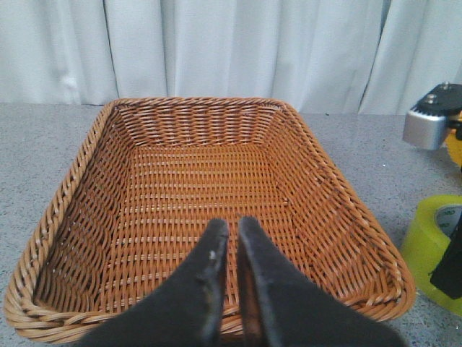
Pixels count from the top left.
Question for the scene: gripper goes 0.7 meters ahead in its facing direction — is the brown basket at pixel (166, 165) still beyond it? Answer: no
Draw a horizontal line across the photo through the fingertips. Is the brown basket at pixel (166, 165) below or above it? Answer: above
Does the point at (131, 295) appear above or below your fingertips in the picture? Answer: below
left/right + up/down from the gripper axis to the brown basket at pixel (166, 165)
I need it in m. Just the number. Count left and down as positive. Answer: [0.074, 0.086]
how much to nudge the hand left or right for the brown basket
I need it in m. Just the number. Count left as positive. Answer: 0.074
